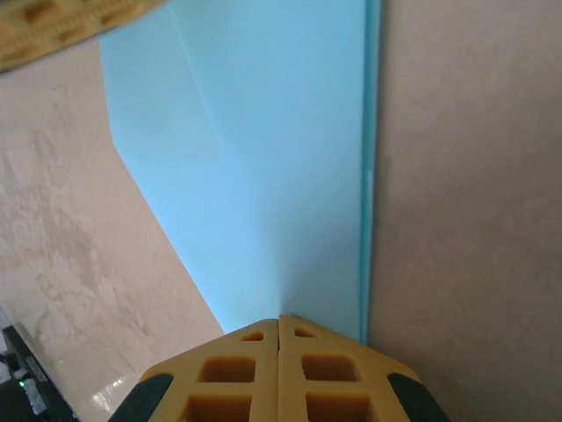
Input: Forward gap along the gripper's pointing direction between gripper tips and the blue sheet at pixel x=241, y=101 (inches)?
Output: 0.7 in
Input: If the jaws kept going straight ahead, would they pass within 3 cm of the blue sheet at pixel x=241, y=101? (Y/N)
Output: N
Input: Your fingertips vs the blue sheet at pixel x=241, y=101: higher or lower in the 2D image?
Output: lower
